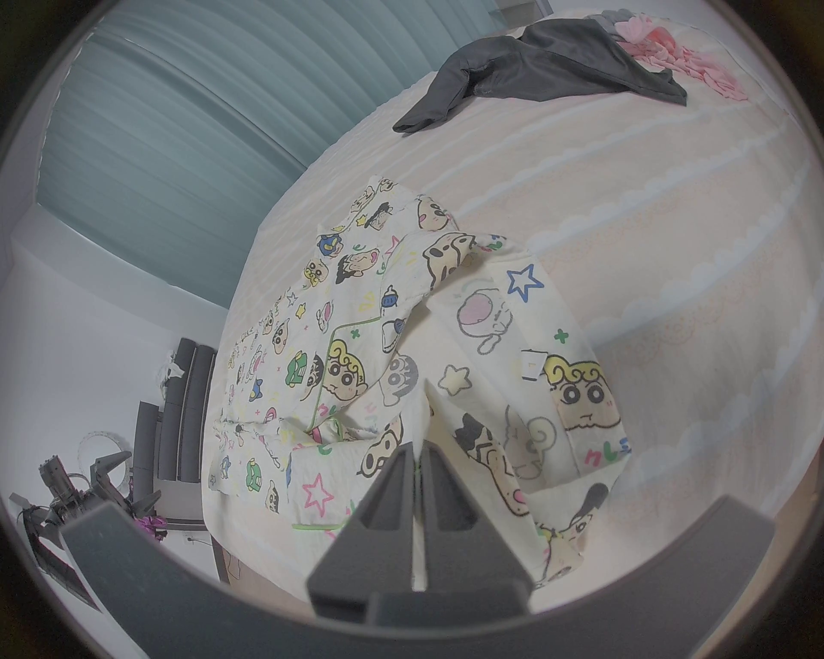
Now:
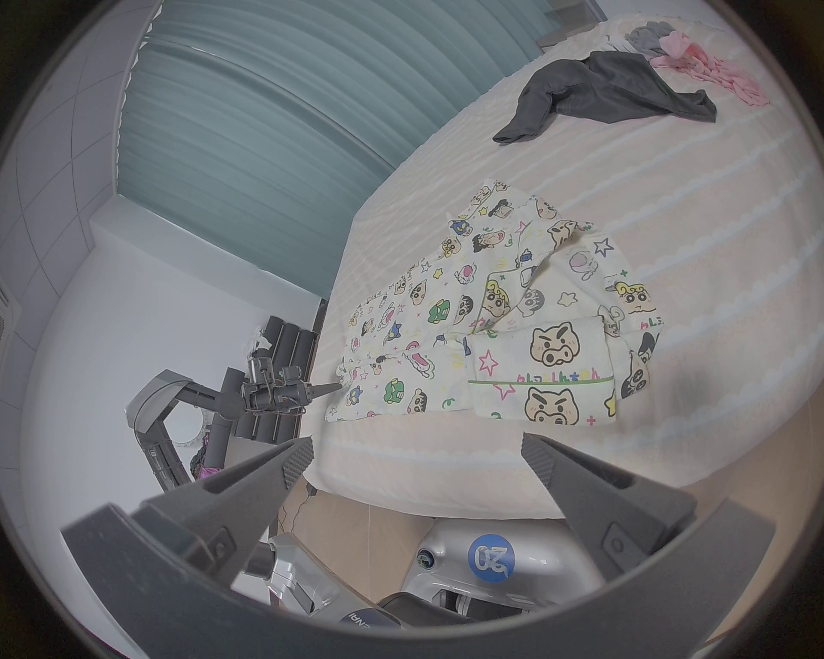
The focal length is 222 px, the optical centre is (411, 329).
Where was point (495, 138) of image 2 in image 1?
[395, 127]
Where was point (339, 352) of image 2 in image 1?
[220, 399]
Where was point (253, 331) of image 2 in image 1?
[165, 356]
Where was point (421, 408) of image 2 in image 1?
[274, 508]
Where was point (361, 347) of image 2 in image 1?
[234, 400]
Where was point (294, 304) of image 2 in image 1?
[205, 322]
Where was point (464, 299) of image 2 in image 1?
[315, 359]
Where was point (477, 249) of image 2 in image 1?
[339, 278]
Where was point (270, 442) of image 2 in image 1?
[195, 482]
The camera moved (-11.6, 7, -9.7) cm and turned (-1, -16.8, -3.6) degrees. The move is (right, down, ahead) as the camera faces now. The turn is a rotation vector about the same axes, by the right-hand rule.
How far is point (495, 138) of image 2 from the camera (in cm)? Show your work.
Match in image 1: (395, 127)
Lens distortion: too large to triangulate
Depth by eye ≈ 43.2 cm
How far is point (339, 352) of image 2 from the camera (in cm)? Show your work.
Match in image 1: (220, 399)
Lens distortion: too large to triangulate
Depth by eye ≈ 64.8 cm
